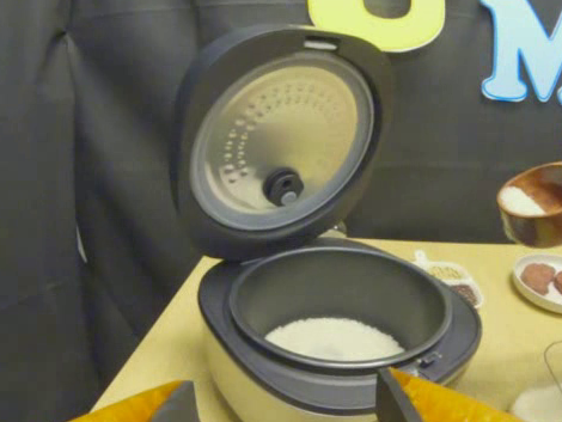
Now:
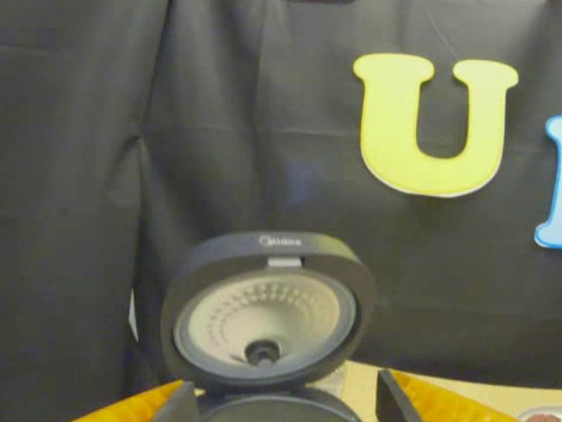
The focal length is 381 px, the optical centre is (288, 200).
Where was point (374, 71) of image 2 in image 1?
out of view
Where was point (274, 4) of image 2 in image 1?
out of view
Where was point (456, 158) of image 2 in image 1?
[402, 18]
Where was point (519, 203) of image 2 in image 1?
[464, 61]
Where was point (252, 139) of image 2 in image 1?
[192, 18]
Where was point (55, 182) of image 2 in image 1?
out of view
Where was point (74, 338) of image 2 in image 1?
[23, 268]
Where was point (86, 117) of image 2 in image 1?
[15, 13]
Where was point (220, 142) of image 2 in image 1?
[159, 23]
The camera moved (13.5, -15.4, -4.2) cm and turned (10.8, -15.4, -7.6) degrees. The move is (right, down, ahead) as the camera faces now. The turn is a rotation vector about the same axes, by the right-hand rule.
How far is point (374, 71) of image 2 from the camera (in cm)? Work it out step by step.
Match in image 1: out of view, so can't triangulate
Estimated depth ~ 76.3 cm
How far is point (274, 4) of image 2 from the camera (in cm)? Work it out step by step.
Match in image 1: out of view, so can't triangulate
Estimated depth ~ 82.3 cm
